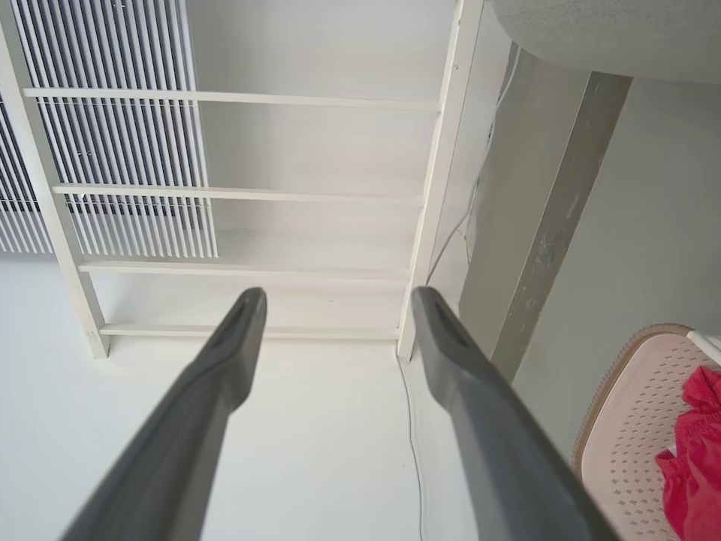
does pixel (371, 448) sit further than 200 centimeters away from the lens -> no
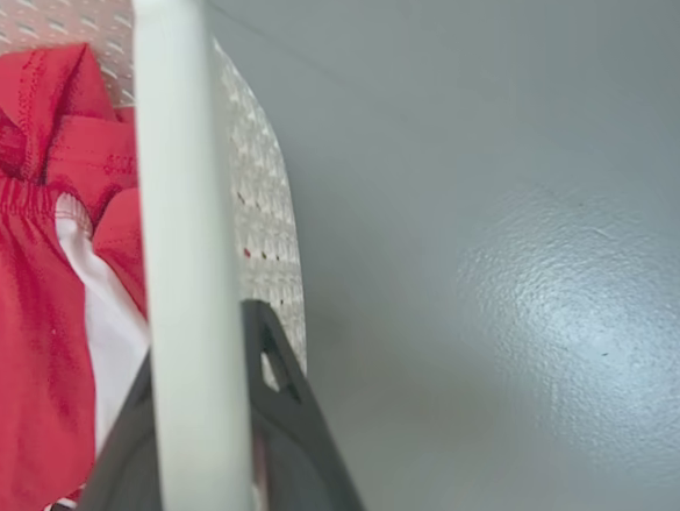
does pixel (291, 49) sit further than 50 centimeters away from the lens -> no
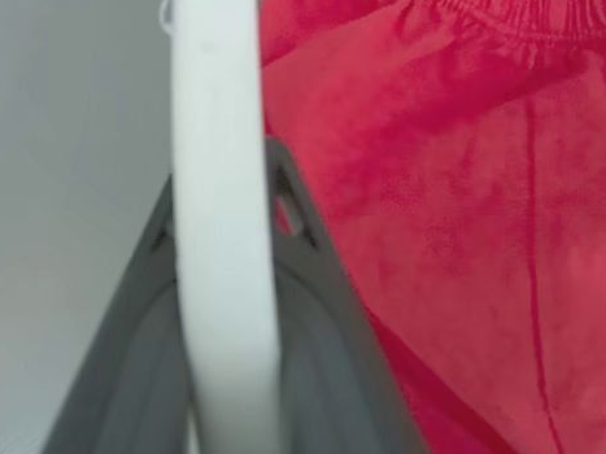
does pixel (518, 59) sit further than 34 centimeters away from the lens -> no
